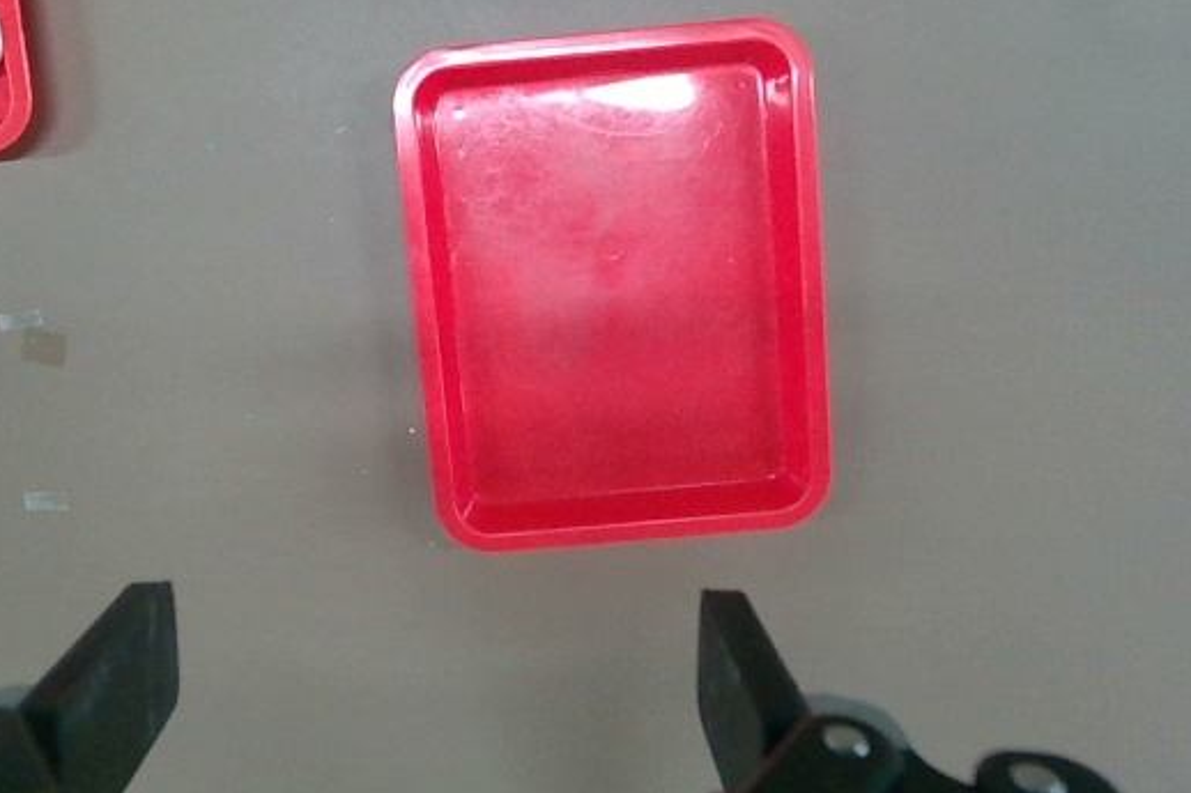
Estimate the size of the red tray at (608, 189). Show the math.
Actual span ≈ 32.9 cm
Edges: (598, 36), (640, 538)
Apparent span = √((640 - 598)² + (538 - 36)²) = 504 px
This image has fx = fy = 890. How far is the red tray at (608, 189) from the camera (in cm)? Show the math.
Depth = focal length × actual span / apparent span = 890 × 32.9 / 504 = 58.1 cm
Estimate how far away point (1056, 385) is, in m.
0.603
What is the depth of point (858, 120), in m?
0.583
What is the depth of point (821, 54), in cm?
57.8
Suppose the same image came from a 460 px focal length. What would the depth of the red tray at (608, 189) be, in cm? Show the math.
Depth = focal length × actual span / apparent span = 460 × 32.9 / 504 = 30.0 cm
